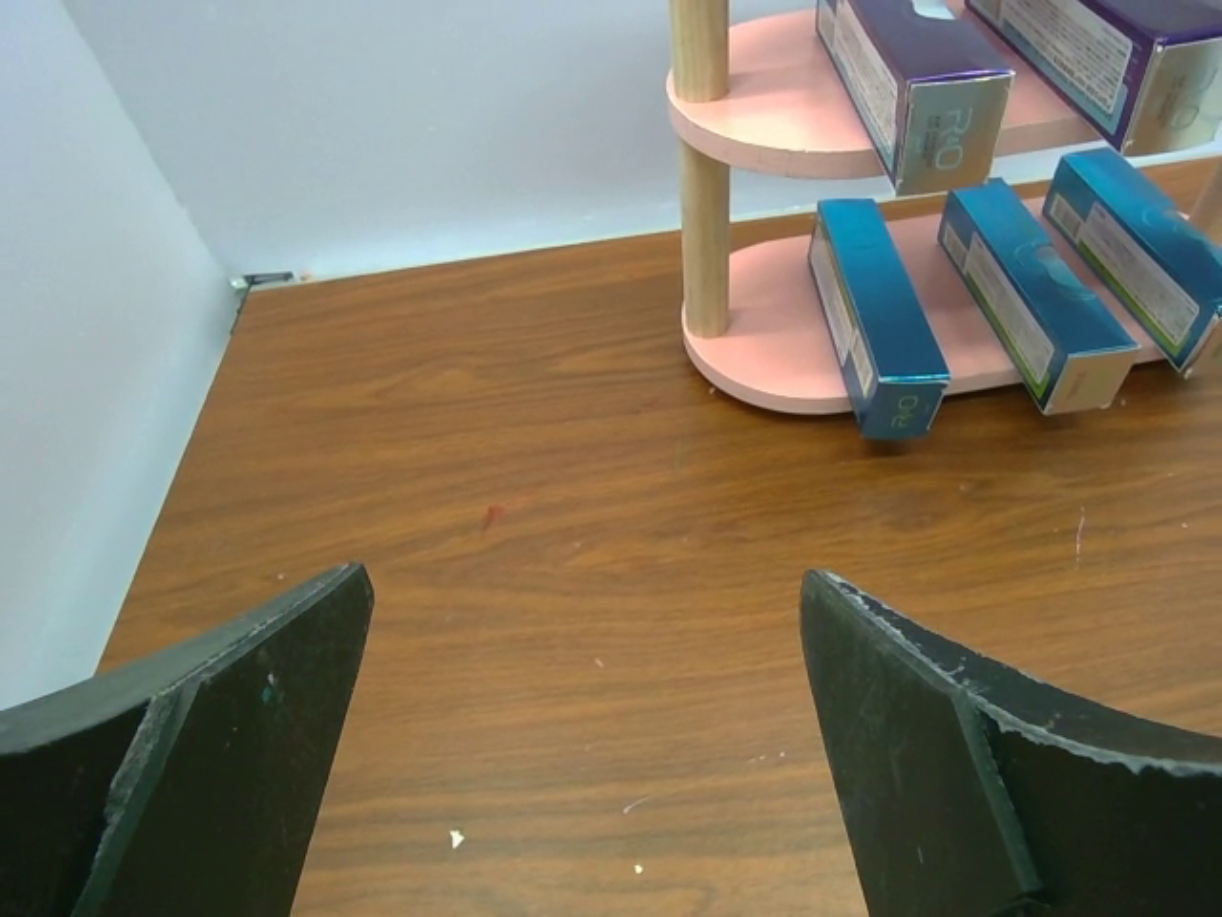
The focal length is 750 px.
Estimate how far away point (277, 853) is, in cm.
10.8
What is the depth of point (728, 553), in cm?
43.7
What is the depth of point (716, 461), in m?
0.483
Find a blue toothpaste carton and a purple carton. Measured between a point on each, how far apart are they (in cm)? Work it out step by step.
Blue toothpaste carton: at (888, 354), depth ≈ 42.2 cm
Purple carton: at (1135, 65), depth ≈ 29.7 cm
Offset across the image ≈ 11.3 cm
Depth offset = 42.2 - 29.7 = 12.5 cm
Distance = √(offset across the image² + depth offset²) = √(11.3² + 12.5²) = 16.9 cm
